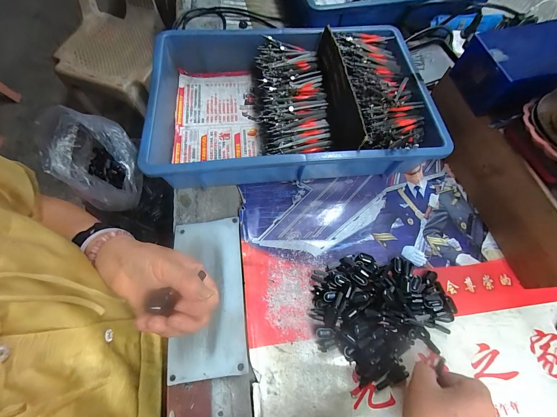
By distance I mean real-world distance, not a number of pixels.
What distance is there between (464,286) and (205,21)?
73.6 cm

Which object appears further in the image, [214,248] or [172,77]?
[172,77]

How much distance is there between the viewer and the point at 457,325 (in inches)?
12.66

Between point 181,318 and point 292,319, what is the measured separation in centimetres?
15.0

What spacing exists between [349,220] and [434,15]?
0.504 m

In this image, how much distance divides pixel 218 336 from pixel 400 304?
0.236 metres

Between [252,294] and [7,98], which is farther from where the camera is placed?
[7,98]

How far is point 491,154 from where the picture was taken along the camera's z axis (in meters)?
0.347

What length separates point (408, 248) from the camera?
0.364 meters

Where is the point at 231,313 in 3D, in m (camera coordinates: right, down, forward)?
(-0.061, 0.138, 0.314)

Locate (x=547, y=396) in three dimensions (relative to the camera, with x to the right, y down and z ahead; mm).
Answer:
(331, 232, 297)

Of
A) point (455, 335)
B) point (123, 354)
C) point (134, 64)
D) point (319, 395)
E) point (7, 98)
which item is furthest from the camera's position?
point (7, 98)

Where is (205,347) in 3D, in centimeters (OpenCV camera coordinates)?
(-8.9, 17.0, 29.5)

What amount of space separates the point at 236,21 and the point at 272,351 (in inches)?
27.30

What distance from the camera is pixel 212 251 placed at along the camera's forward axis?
342 mm

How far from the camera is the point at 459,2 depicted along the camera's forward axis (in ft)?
1.657

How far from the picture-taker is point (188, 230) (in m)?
0.354

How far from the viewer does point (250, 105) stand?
0.455 metres

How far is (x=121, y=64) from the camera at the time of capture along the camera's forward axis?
887mm

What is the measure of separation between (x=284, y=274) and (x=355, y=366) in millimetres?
141

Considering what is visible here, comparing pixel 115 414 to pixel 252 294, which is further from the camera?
pixel 252 294

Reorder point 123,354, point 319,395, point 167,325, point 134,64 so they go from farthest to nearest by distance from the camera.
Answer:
1. point 134,64
2. point 319,395
3. point 123,354
4. point 167,325

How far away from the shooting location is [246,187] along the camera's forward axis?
390 millimetres
